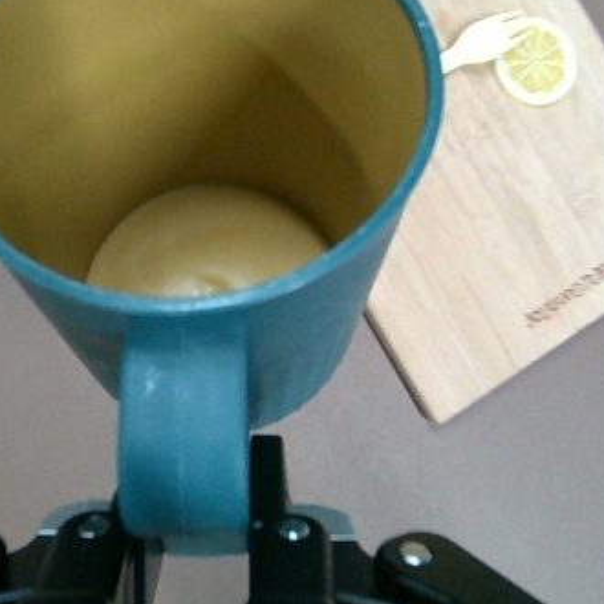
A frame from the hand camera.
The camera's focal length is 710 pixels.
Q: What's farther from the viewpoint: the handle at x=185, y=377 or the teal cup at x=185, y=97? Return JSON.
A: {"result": "teal cup"}
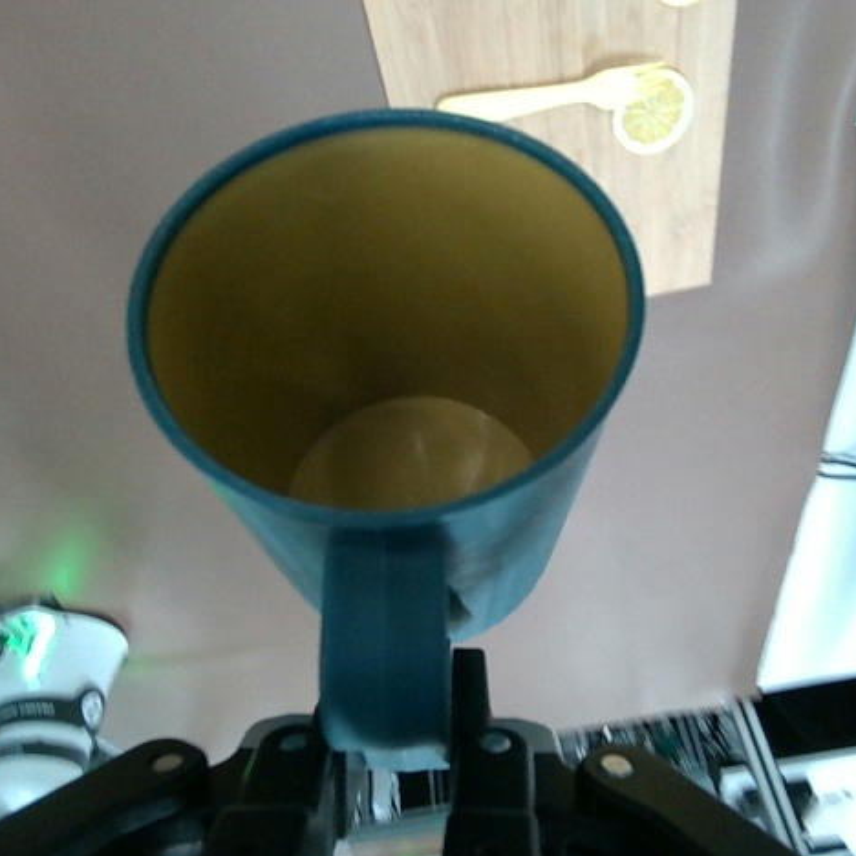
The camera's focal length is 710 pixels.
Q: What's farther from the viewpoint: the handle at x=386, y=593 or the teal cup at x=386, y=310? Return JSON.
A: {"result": "teal cup"}
